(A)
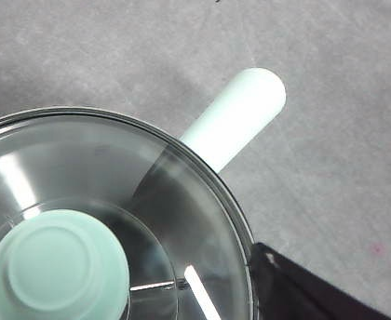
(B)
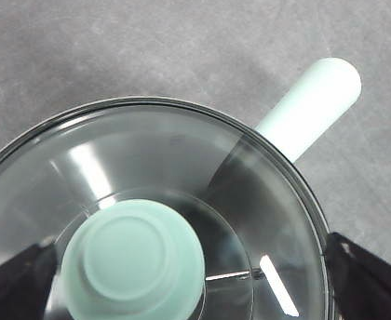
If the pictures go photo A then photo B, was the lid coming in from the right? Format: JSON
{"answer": "no"}
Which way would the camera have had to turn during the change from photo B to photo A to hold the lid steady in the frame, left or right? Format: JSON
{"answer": "left"}
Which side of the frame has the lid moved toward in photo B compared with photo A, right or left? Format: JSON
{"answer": "right"}
